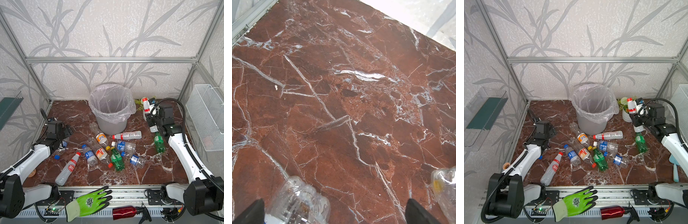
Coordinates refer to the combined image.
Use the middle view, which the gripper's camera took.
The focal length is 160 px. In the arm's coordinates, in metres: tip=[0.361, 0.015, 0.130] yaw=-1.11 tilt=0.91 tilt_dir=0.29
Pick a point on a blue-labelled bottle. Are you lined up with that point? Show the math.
Blue-labelled bottle: pixel (290, 217)
Going straight down, the gripper lands at: (318, 205)
Offset right in the picture ≈ -0.026 m
Offset up in the picture ≈ -0.010 m
Picture right, in the arm's axes = (cos(yaw), sin(yaw)) = (cos(-1.11), sin(-1.11)) = (0.445, -0.896)
Picture up, in the arm's axes = (-sin(yaw), cos(yaw)) = (0.896, 0.445)
Move = offset right · picture right + offset up · picture up = -0.026 · (0.445, -0.896) + (-0.010) · (0.896, 0.445) = (-0.021, 0.019) m
New position = tip + move = (0.361, 0.015) + (-0.021, 0.019) = (0.340, 0.034) m
Distance to move = √((-0.021)² + 0.019²) = 0.028 m
Lined up (within 0.02 m)? 0.028 ≥ 0.02, so no
